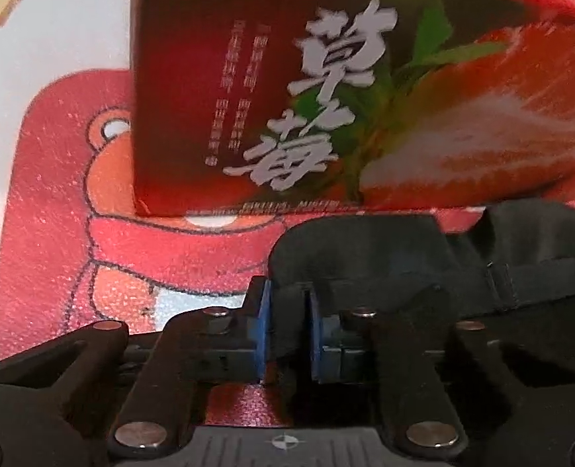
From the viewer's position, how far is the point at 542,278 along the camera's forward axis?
21.0 cm

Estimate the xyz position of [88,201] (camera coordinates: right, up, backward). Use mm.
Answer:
(-84, 12, -198)

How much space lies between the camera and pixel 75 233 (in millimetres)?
189

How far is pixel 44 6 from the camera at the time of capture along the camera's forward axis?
0.823 feet

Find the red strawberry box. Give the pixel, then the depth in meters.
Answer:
(363, 70), 0.146 meters

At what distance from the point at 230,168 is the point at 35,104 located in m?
0.115

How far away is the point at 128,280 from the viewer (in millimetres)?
186

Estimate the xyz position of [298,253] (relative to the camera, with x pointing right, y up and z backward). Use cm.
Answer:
(0.4, -0.7, -18.5)

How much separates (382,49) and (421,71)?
19mm

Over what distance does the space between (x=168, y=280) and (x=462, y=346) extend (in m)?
0.130

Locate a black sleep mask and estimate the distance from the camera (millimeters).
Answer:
[429, 255], 194 millimeters

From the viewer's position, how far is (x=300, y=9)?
0.122 meters

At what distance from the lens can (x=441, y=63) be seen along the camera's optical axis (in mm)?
148

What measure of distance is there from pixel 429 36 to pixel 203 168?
3.60 inches

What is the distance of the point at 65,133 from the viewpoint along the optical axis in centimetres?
21.1

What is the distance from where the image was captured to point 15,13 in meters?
0.242

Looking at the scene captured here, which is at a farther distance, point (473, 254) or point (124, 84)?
point (124, 84)

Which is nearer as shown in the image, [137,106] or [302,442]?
[302,442]

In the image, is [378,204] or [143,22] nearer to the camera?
[143,22]
